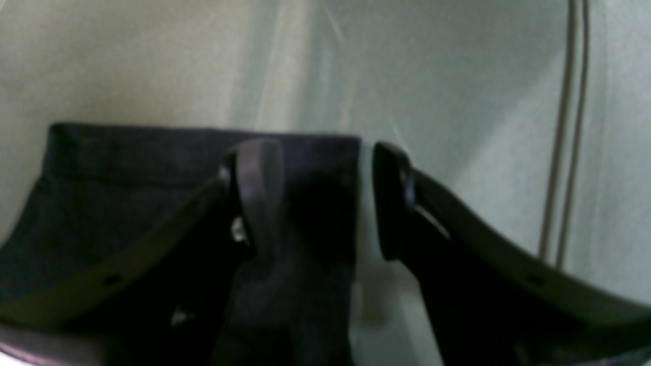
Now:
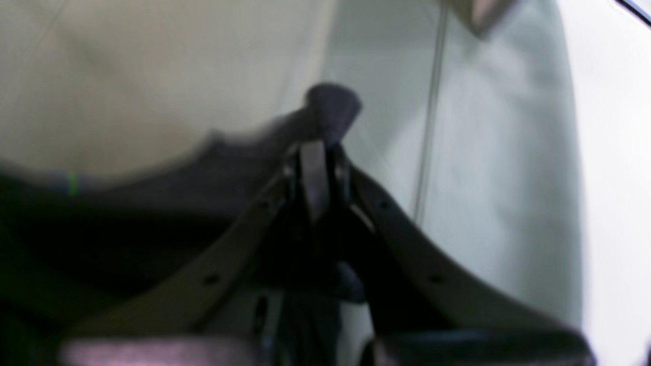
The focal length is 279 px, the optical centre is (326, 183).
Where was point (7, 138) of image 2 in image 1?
out of view
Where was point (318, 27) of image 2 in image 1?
out of view
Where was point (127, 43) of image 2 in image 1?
[36, 56]
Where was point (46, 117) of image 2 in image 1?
out of view
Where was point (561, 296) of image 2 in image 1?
out of view
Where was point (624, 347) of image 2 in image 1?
out of view
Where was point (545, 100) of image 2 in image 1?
out of view
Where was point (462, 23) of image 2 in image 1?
out of view
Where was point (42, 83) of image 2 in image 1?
out of view
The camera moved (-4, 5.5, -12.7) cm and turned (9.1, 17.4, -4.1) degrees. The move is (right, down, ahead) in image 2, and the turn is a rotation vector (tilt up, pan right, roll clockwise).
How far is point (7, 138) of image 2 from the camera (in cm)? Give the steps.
Match in image 1: out of view, so can't triangulate
Depth by eye ~ 20.9 cm
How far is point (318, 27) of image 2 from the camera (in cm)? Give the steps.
Match in image 1: out of view, so can't triangulate
Depth by eye ~ 28.3 cm
